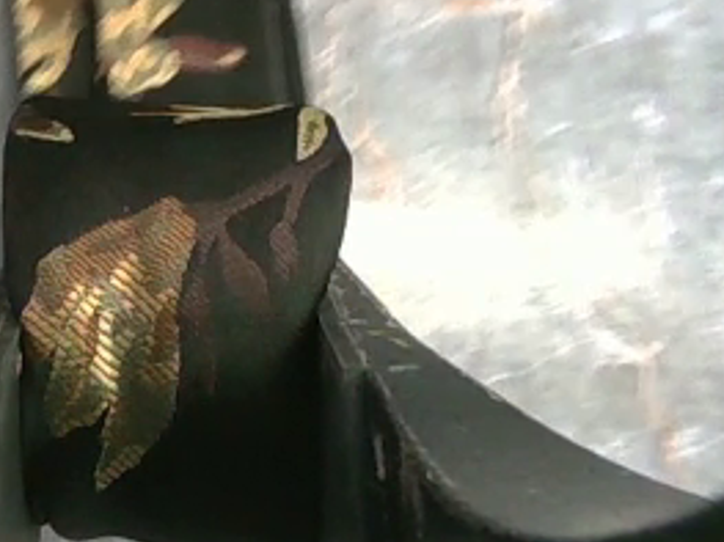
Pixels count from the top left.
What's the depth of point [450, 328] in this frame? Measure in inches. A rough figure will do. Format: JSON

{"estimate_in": 8}

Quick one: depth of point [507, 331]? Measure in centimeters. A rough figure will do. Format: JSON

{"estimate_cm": 20}

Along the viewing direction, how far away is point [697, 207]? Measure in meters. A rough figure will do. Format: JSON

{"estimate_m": 0.22}

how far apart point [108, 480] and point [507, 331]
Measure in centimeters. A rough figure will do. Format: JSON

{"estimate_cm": 10}

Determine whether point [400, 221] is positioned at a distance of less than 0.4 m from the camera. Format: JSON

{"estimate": true}

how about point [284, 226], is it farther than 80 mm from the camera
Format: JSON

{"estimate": true}

